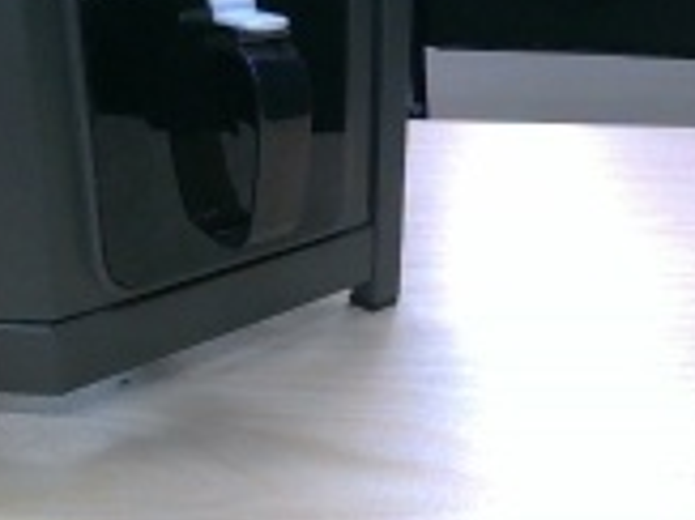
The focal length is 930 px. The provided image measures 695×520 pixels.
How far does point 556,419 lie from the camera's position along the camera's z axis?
0.22 meters

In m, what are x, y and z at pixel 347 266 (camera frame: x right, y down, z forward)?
(0.000, 0.001, 0.254)

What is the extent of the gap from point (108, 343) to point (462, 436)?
3.17 inches

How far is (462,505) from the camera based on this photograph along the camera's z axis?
186 mm

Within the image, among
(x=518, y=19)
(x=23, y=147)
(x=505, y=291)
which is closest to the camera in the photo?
(x=23, y=147)

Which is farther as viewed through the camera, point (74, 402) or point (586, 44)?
point (586, 44)

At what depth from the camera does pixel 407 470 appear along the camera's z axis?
197 mm

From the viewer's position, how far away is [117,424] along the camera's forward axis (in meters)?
0.21

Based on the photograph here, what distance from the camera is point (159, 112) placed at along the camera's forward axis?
195 millimetres

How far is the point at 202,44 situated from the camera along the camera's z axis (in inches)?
7.65

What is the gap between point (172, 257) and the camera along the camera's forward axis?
208 mm

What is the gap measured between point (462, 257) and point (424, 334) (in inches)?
2.41

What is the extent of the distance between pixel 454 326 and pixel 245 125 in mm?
95

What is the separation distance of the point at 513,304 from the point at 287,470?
0.11m

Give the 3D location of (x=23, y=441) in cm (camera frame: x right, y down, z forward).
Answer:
(-7.2, 4.0, 20.7)

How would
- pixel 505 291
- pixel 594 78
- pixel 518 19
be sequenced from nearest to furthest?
pixel 505 291 → pixel 518 19 → pixel 594 78

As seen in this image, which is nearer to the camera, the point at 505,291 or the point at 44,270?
the point at 44,270

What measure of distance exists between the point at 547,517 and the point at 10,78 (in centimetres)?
13.4

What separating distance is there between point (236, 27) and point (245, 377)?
0.296 ft

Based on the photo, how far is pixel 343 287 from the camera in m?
0.26

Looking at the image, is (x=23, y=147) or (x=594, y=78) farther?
(x=594, y=78)

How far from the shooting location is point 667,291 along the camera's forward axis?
0.29 metres

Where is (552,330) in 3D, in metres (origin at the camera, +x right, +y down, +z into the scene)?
(0.057, 0.019, 0.262)
